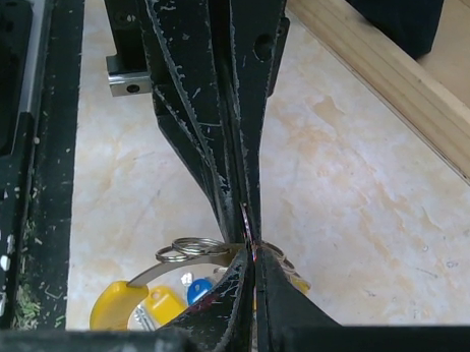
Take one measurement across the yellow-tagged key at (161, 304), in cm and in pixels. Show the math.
Actual size: about 2.3 cm
Edges: (151, 315), (174, 292)
Size in pixels = sqrt((174 - 151)^2 + (315 - 292)^2) = 33 px
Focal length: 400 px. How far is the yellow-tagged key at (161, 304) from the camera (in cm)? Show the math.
Depth = focal length * actual size / size in pixels = 400 * 2.3 / 33 = 27.9 cm
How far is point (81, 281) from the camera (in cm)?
29.7
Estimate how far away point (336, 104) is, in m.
0.414
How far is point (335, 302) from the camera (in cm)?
31.3
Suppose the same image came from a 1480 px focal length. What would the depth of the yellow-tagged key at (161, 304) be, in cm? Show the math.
Depth = focal length * actual size / size in pixels = 1480 * 2.3 / 33 = 103.2 cm
